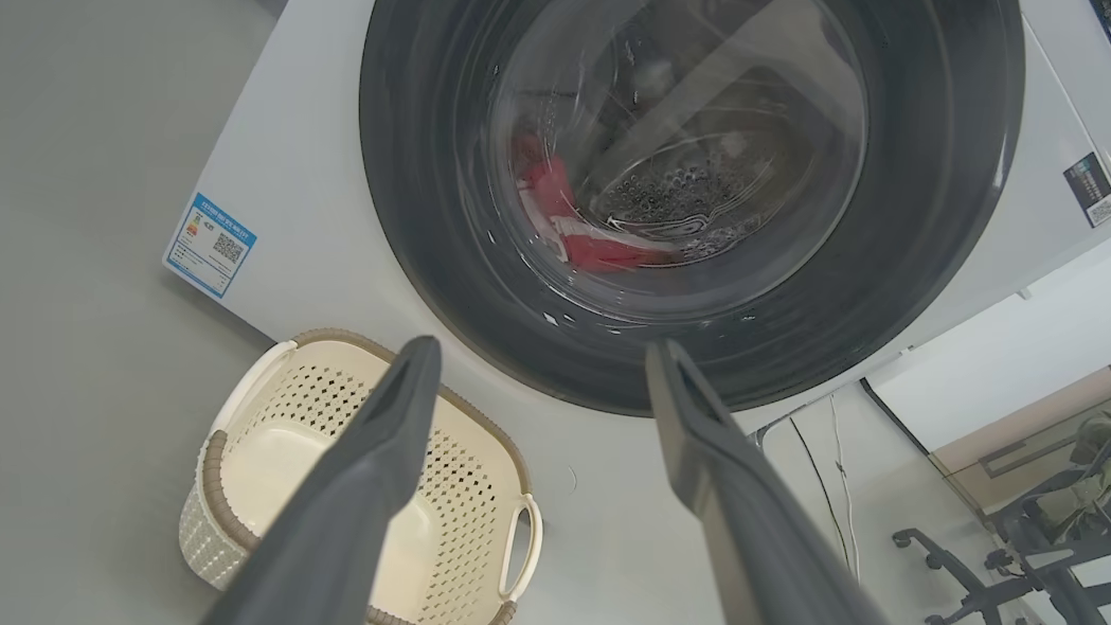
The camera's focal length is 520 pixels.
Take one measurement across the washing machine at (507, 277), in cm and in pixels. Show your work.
Real span ≈ 73.1 cm
Endpoints: (183, 277), (1038, 277)
Span in the image = 1038 − 183 = 855 px
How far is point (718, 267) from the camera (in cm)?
44.5
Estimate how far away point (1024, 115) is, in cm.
32.5
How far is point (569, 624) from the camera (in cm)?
59.5
